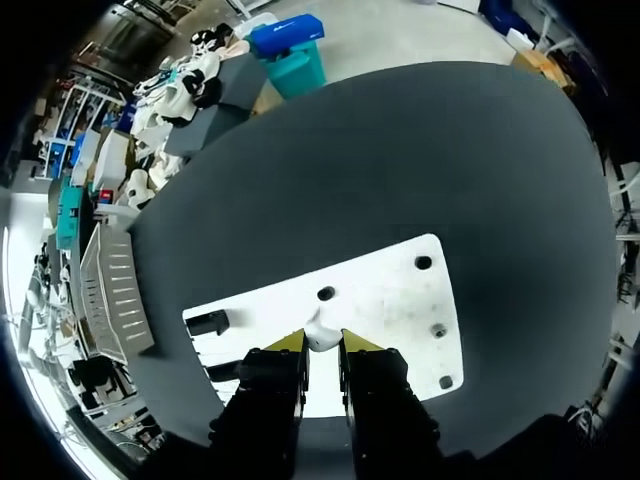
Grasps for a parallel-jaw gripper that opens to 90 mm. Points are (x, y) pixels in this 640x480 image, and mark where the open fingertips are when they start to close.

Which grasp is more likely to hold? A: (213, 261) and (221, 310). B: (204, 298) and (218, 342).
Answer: B

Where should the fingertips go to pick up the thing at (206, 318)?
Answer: [[206, 301], [218, 339]]

